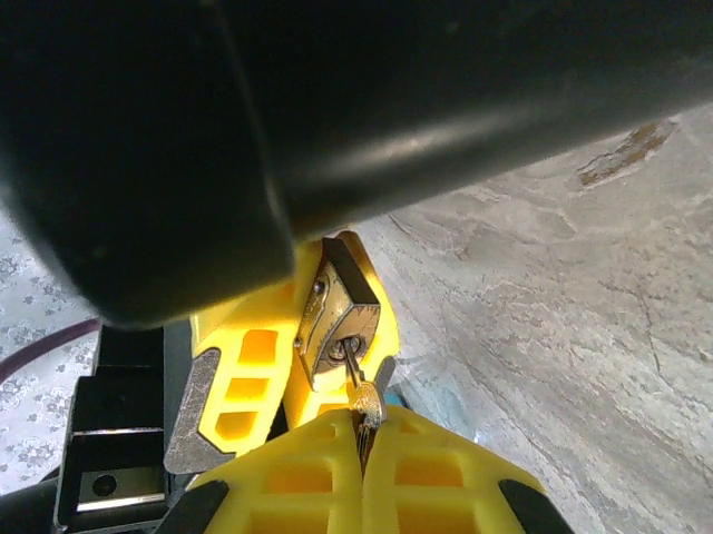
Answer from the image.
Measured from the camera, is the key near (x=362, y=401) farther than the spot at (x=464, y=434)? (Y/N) N
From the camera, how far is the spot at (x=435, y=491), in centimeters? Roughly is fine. About 6 cm from the camera.
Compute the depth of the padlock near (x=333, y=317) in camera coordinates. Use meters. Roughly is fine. That's 0.10 m.
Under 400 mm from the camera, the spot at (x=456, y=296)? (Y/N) Y
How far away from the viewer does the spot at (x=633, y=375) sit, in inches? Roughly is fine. 4 in.
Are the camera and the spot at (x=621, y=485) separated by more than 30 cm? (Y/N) N
